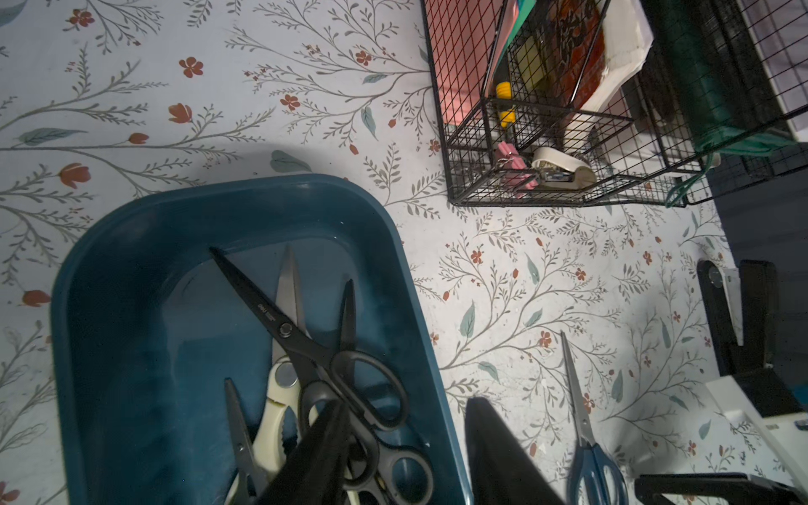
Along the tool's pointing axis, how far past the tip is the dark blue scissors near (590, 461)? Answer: 8.9 centimetres
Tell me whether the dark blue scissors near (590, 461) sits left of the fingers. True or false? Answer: False
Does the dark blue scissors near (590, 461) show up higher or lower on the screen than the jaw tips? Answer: Lower
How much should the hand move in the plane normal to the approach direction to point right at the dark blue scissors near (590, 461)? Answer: Right by 17.4 centimetres / down by 19.4 centimetres
